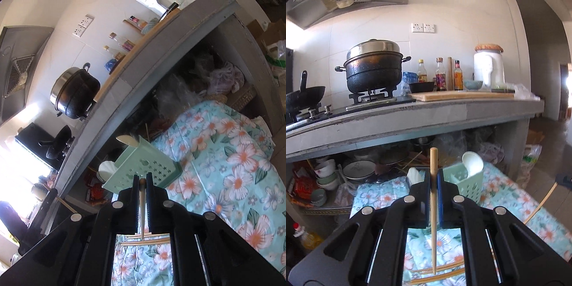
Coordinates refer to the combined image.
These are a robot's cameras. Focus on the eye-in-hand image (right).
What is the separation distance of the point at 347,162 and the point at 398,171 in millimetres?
398

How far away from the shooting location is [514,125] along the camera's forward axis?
0.643m

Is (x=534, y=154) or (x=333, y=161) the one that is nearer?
(x=333, y=161)

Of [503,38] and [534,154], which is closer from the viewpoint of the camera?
[534,154]

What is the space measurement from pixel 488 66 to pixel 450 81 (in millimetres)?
315

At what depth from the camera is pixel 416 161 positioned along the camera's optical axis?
2.309 ft

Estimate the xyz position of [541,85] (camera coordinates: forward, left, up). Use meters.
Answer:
(3.196, -3.973, 2.024)

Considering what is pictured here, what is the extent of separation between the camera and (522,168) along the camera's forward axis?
85.7cm

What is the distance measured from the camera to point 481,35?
2.868ft

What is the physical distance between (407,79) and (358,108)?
20.30 inches

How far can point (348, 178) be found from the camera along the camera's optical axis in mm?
592

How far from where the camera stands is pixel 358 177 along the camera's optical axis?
59.8 centimetres

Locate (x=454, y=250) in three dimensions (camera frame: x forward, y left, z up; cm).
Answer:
(24.1, -5.7, -25.7)

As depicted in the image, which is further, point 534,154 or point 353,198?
point 534,154

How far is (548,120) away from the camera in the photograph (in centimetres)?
316.6

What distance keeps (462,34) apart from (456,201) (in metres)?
1.241

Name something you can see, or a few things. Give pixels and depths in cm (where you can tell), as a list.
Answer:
- black pot (373,68): 44.9 cm
- white jar (488,66): 71.9 cm
- wok (301,96)
- mint green utensil caddy (466,182): 29.8 cm
- floral cloth (499,198): 37.6 cm
- wooden chopstick (433,220)

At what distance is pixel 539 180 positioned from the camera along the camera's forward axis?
3.292ft
